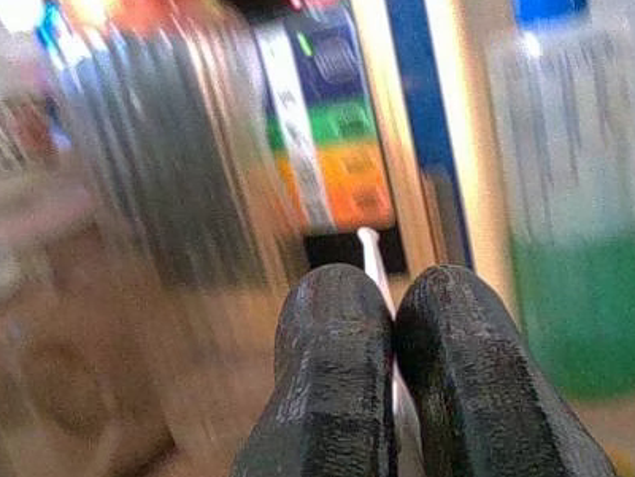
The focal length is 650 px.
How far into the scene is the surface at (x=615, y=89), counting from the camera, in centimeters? about 26.6 cm
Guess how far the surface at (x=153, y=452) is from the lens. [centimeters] about 32.4 cm
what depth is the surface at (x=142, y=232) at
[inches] about 11.9 in
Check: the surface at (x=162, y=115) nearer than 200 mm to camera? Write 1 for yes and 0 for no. 0
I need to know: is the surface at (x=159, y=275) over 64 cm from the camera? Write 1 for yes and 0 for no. 0
